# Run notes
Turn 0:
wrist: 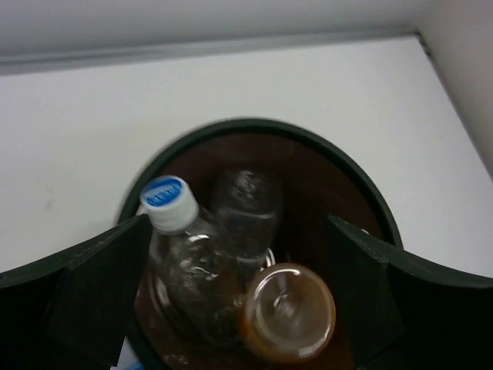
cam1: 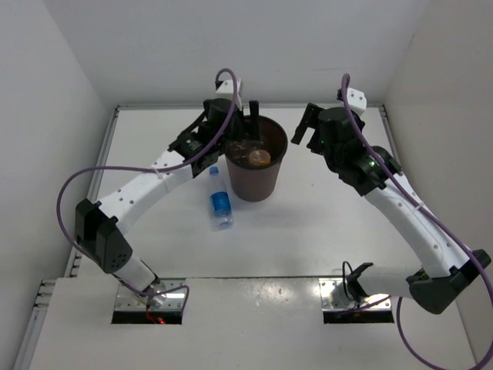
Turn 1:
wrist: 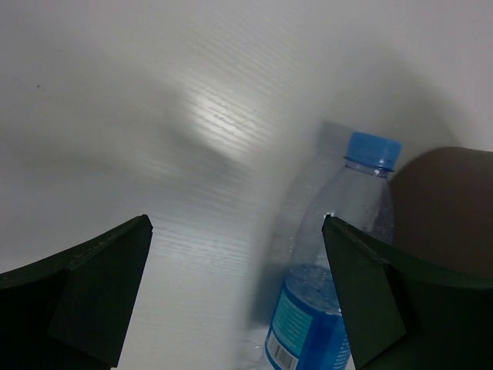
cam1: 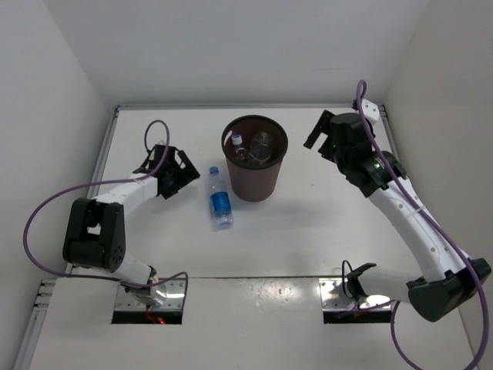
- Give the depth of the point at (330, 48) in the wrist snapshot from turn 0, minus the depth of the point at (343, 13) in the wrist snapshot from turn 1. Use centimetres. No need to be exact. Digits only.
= 40
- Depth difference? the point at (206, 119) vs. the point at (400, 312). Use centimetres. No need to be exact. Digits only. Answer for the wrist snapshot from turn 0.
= 41
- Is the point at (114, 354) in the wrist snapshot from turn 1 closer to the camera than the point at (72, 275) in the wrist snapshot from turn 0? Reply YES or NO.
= NO
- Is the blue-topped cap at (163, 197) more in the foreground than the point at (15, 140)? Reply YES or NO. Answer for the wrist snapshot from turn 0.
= YES
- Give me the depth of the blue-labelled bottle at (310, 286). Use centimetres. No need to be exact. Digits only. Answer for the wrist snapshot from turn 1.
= 21
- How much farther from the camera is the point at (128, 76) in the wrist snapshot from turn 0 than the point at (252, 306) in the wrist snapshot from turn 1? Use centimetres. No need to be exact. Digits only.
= 24
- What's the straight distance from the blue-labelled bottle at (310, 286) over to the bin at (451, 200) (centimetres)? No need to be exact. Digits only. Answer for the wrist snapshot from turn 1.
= 12
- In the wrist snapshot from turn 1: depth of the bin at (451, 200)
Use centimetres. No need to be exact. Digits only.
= 21
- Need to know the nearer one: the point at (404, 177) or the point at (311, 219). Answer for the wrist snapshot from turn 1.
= point at (311, 219)
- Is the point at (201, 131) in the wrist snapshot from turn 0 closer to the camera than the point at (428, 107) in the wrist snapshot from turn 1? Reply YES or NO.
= YES
